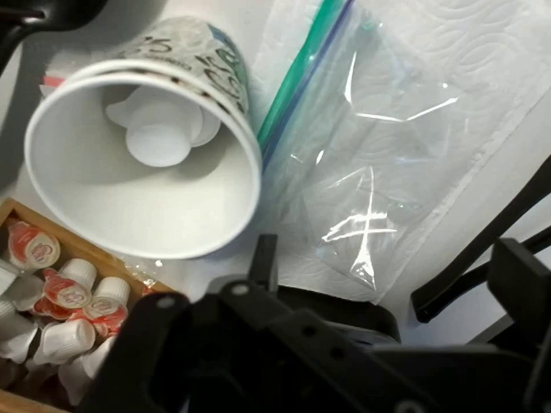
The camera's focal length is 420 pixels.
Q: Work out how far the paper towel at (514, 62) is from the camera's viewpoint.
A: Roughly 260 millimeters from the viewpoint.
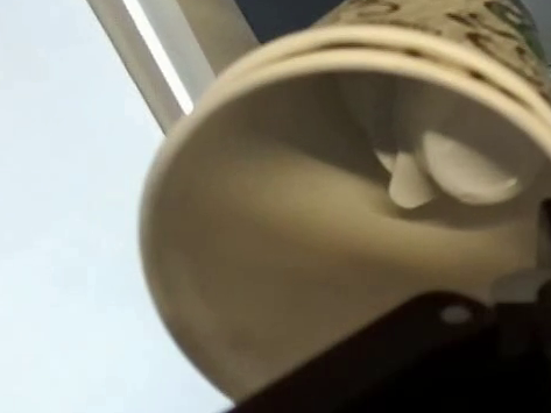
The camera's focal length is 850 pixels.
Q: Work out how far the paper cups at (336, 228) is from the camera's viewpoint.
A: Roughly 209 millimeters from the viewpoint.
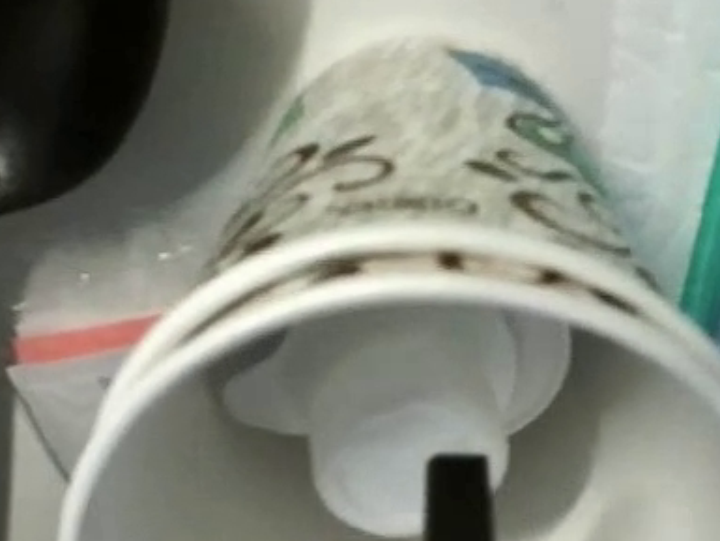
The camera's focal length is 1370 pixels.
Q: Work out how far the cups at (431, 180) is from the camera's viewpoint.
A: Roughly 176 millimeters from the viewpoint.
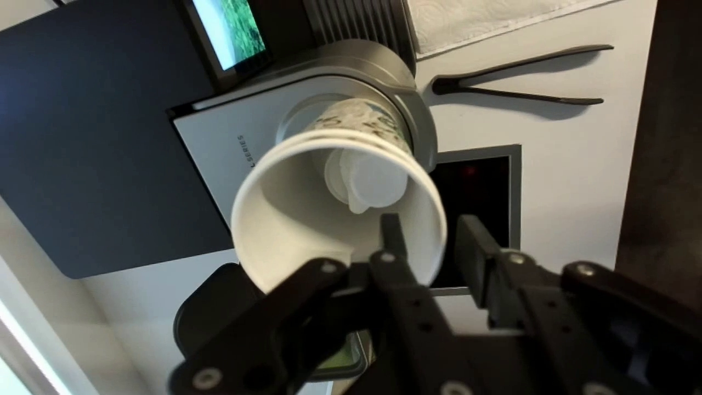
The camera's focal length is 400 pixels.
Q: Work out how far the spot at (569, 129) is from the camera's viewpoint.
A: Roughly 577 millimeters from the viewpoint.
